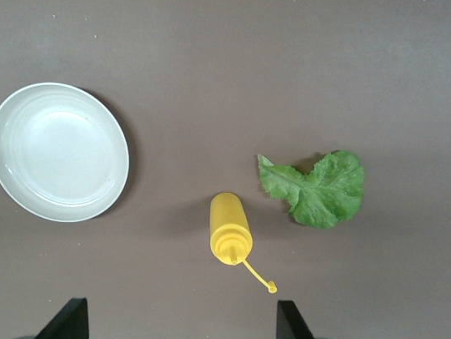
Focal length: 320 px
Left or right of the claw is the yellow squeeze bottle?
A: left
B: right
B
Relative to the gripper, how far over to the left or right is the leaf?
A: right 188 mm
B: left 188 mm
A
Up or down in the image to point at the leaf?
A: down
B: up
B
Compute the distance along the gripper's forward axis from the finger tips to the yellow squeeze bottle.
A: 94 mm
B: 366 mm
C: 185 mm
C
Could you estimate how far the leaf is from the camera?
A: 477 mm
B: 328 mm
A
